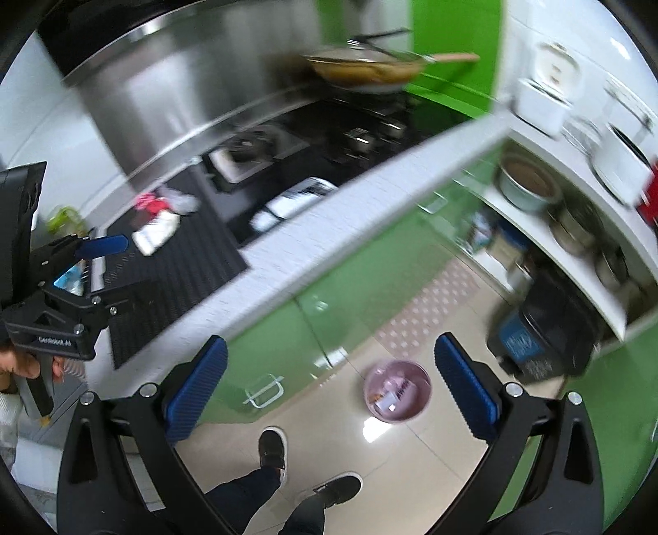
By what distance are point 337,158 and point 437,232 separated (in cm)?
38.4

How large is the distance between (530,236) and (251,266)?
3.252 feet

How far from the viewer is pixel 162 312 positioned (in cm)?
33.0

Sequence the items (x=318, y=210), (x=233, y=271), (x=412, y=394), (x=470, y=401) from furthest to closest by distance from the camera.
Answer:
(x=412, y=394) → (x=318, y=210) → (x=233, y=271) → (x=470, y=401)

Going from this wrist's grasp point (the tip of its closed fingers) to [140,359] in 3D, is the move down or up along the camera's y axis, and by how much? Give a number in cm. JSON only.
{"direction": "down", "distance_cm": 10.6}

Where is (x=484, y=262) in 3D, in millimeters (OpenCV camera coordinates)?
(771, -23, 1089)

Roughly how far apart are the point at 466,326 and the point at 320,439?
31.95 inches

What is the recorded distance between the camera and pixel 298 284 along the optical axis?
1.181 ft

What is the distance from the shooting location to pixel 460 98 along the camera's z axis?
643 mm

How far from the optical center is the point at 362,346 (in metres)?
1.045

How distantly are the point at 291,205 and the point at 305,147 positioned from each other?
190 millimetres

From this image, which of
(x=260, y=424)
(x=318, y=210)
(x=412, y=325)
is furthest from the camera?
(x=412, y=325)

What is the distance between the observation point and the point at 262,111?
639 millimetres

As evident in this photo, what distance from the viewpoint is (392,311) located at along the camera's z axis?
98.3 cm

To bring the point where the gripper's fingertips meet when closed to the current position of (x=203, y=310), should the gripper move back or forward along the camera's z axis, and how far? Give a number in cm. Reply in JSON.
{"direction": "forward", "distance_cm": 19.8}

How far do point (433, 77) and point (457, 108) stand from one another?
19.9 centimetres

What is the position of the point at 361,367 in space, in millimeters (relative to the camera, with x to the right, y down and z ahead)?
(134, 419, 997)

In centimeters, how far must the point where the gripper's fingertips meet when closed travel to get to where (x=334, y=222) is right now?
28.1

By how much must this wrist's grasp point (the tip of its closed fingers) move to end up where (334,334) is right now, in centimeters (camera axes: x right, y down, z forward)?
(1.2, 14.4, 53.6)

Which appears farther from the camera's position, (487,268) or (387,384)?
(487,268)

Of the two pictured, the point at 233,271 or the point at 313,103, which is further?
the point at 313,103

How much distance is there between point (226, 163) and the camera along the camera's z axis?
1.675ft

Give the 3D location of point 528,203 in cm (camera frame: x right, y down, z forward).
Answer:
(78.2, -24.8, 74.5)

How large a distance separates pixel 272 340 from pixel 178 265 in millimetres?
217

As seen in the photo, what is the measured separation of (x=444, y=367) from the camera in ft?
0.318

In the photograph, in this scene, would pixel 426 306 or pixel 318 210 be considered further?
pixel 426 306

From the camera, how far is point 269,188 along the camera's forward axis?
0.445 m
